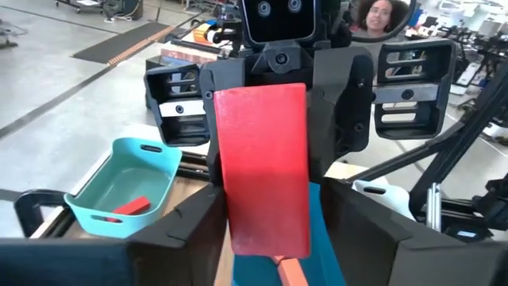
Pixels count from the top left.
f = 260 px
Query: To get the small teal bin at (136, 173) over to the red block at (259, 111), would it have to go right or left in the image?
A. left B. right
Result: B
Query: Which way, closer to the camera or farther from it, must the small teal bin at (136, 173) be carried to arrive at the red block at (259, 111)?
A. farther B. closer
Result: B
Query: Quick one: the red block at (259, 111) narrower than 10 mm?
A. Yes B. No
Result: B
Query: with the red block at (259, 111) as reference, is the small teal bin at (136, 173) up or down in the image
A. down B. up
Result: A
